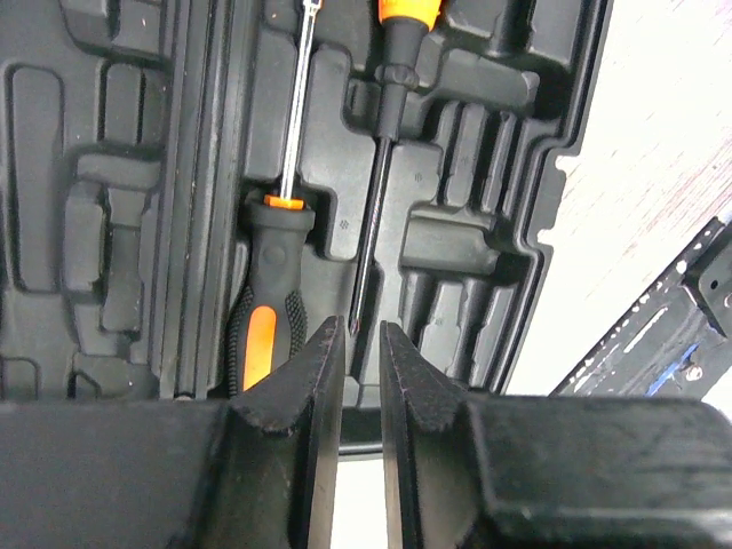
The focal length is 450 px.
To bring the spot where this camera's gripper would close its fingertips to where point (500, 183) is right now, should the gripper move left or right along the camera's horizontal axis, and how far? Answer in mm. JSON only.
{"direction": "right", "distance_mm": 61}

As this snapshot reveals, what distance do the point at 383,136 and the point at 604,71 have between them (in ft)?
0.450

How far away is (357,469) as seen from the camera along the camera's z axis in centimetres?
24.4

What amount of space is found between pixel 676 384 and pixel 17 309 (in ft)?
1.241

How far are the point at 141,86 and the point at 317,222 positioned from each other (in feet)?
0.267

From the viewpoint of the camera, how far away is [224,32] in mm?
145

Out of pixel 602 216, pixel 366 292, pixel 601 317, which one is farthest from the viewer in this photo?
pixel 601 317

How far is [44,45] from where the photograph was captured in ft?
0.486

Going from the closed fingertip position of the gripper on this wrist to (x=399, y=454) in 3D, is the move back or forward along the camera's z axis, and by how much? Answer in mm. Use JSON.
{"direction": "back", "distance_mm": 79}

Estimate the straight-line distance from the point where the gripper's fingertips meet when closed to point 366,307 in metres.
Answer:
0.047

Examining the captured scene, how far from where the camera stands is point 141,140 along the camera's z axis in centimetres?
16.8

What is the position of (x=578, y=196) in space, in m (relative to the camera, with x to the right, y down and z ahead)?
(0.115, -0.043, 0.243)

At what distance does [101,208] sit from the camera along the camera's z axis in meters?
0.150

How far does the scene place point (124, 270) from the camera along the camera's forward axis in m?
0.164

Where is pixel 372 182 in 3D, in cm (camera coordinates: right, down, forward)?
(0.2, -3.7, 17.9)

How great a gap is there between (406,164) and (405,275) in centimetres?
4.9

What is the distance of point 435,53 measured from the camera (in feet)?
0.586

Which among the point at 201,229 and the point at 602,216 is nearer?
the point at 201,229

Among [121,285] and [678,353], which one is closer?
[121,285]

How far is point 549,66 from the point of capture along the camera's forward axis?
0.195 metres

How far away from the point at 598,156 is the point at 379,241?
14.1 centimetres

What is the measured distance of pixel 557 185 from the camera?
0.195 metres

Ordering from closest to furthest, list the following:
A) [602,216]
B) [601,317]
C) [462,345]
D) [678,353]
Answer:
1. [462,345]
2. [602,216]
3. [601,317]
4. [678,353]

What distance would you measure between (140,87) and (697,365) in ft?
1.214

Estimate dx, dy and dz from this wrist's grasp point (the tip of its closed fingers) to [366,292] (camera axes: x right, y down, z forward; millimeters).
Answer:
(2, -10, 46)

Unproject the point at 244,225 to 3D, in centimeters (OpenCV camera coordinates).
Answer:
(-4.6, -1.9, 16.9)
